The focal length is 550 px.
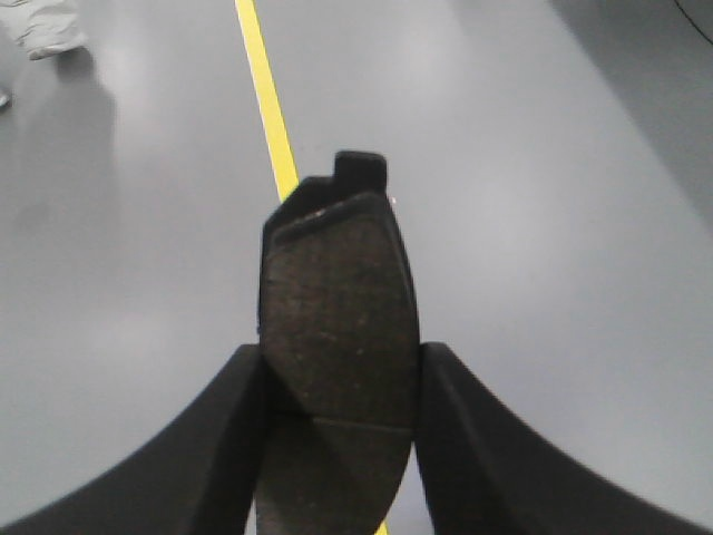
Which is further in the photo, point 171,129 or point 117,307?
point 171,129

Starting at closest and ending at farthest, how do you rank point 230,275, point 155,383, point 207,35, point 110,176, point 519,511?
point 519,511 < point 155,383 < point 230,275 < point 110,176 < point 207,35

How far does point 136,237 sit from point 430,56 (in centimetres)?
102.5

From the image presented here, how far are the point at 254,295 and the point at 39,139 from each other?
730mm

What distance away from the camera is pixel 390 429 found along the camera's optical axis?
0.392 ft

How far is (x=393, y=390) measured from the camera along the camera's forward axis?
0.387 ft

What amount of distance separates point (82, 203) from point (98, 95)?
372 mm

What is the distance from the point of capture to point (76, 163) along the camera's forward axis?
138.5 cm

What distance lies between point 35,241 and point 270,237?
1322 mm

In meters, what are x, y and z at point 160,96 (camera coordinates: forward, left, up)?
(1.530, 0.502, 0.408)

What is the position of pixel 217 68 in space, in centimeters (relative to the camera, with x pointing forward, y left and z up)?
(160.3, 36.1, 50.9)

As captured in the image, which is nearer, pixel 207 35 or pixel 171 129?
pixel 171 129

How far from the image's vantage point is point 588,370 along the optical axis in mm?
1162

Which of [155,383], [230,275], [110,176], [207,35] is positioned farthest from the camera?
[207,35]

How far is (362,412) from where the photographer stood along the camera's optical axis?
0.12m

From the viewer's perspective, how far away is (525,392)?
1129 mm

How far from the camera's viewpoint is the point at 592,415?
43.72 inches

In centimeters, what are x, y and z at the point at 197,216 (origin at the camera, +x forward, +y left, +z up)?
(131.2, 34.4, 6.4)

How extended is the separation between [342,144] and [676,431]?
0.97m

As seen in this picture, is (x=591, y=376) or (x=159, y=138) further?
(x=159, y=138)

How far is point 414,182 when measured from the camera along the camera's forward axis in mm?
1419

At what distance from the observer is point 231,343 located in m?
1.14

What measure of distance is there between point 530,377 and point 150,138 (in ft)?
3.57
